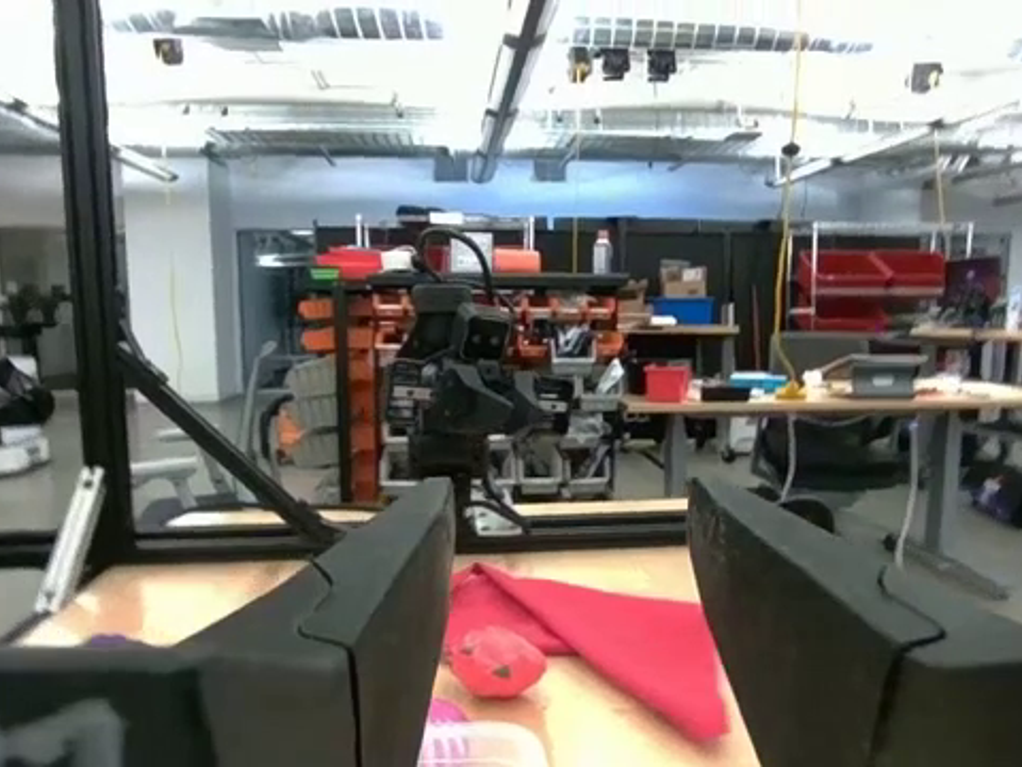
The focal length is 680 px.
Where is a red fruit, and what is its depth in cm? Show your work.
Position in the image: (497, 663)
Edges: (469, 631), (523, 692)
Size in the image = √((523 - 469)² + (692 - 631)²) = 81 px
Physical size ≈ 5.6 cm
Distance from the camera = focal length · physical size / size in the image = 680 · 5.6 / 81 = 47.0 cm
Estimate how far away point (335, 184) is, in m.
5.377
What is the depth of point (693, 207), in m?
5.415
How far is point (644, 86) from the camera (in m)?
4.697
